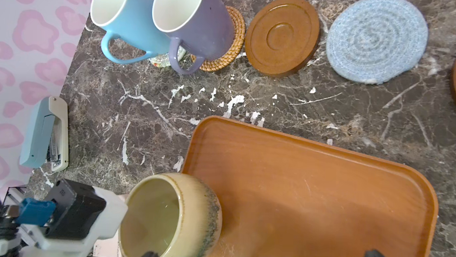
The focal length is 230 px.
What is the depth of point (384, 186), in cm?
24.0
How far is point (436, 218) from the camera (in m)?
0.209
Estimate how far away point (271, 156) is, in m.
0.296
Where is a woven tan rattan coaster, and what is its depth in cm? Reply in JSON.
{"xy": [211, 65], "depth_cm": 36.3}
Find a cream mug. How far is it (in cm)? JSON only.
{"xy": [169, 213], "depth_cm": 29.2}
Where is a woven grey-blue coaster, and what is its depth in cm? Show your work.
Pixel: (378, 35)
Edges: (357, 1), (395, 76)
Span in the image = sqrt((395 - 357)**2 + (76 - 1)**2) = 84 px
Physical span ~ 10.4 cm
Depth = focal length * physical span / span in the image = 230 * 10.4 / 84 = 28.5 cm
